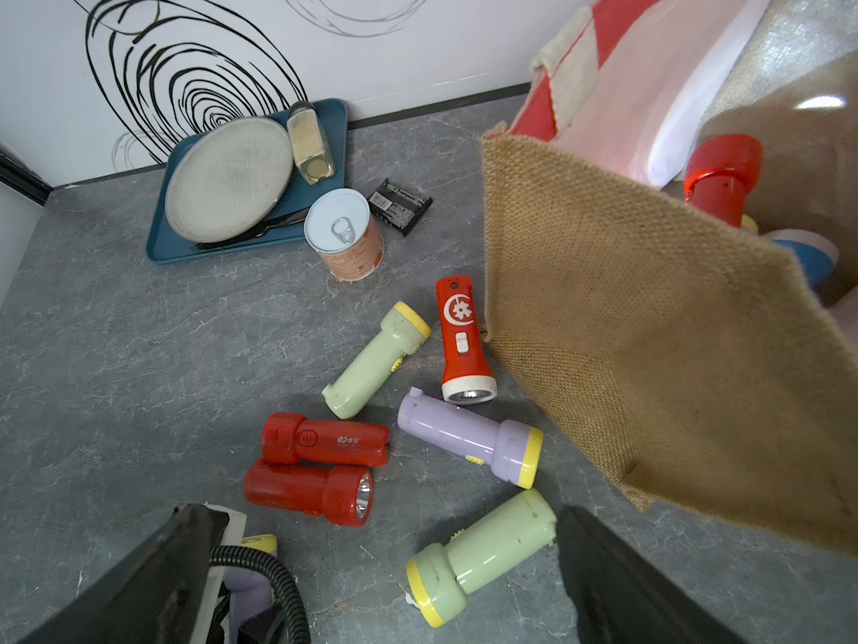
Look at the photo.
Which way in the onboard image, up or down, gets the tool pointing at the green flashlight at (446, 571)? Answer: down
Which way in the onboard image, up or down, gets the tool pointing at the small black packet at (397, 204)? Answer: up
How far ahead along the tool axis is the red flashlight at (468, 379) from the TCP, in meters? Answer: 0.191
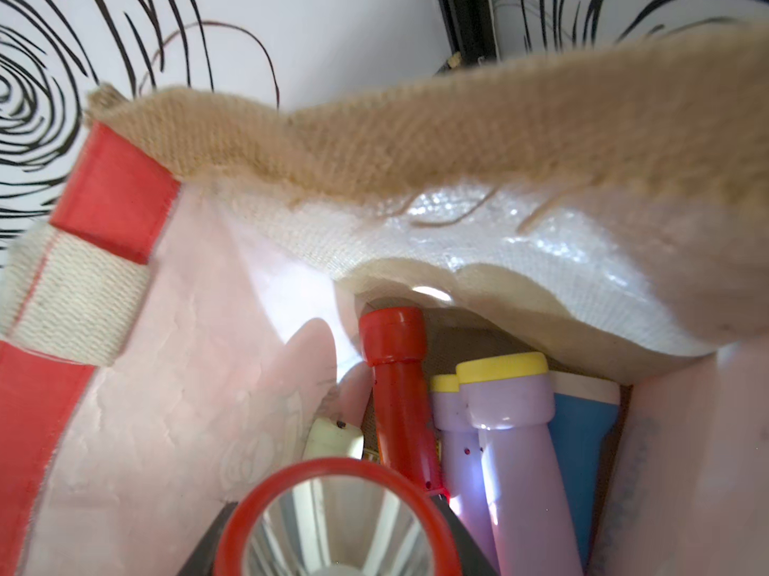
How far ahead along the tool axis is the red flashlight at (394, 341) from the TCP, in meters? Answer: 0.139
